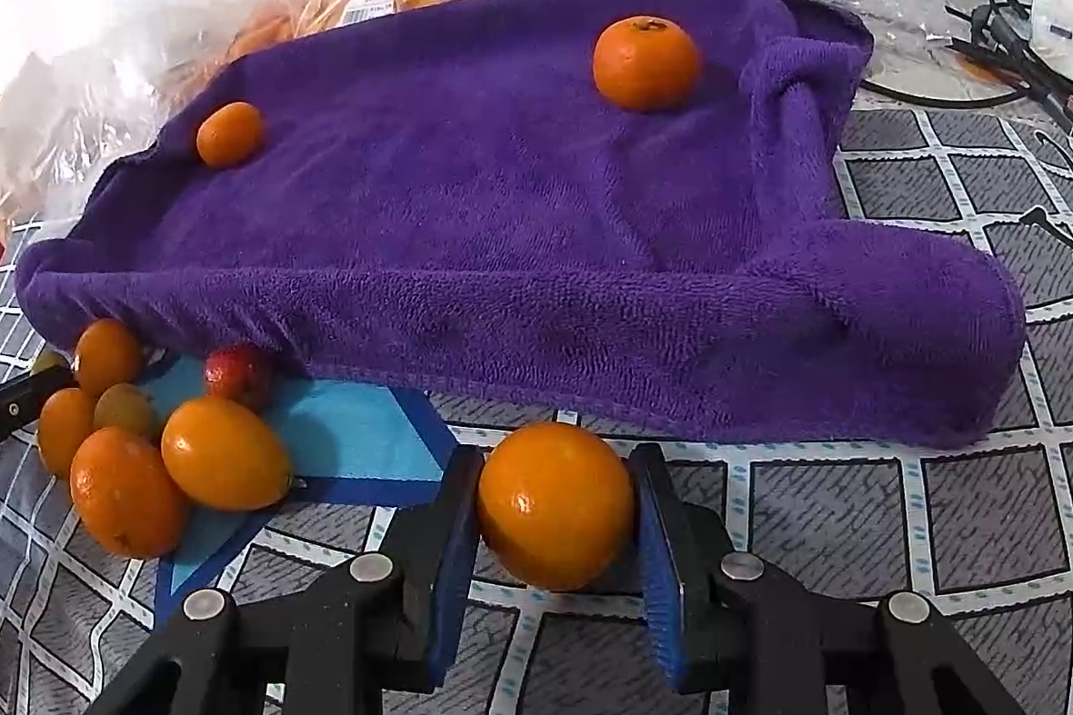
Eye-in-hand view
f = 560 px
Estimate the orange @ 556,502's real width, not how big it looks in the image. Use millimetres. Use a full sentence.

The real-world width of the orange @ 556,502 is close to 29 mm.

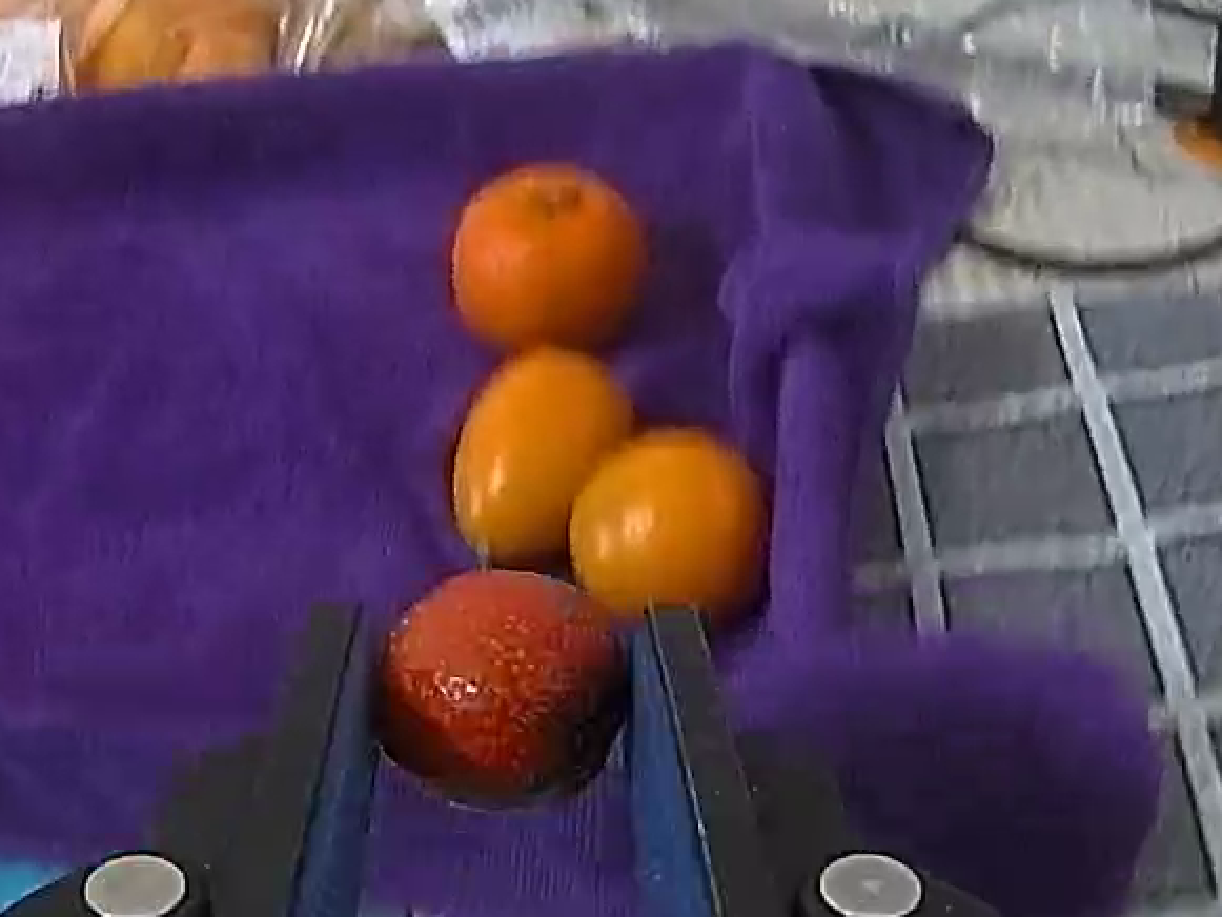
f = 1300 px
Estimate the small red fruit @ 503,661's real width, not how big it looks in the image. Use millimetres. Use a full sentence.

The real-world width of the small red fruit @ 503,661 is close to 20 mm.

